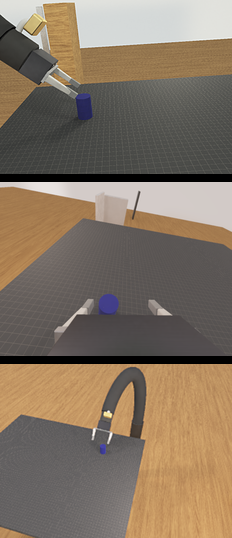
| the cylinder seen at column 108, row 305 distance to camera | 6.2 in. |
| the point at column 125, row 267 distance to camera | 12.2 in. |
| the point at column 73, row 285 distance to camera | 9.3 in. |
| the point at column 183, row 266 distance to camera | 14.3 in. |
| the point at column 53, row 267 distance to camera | 10.4 in. |
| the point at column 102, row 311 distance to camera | 5.9 in. |
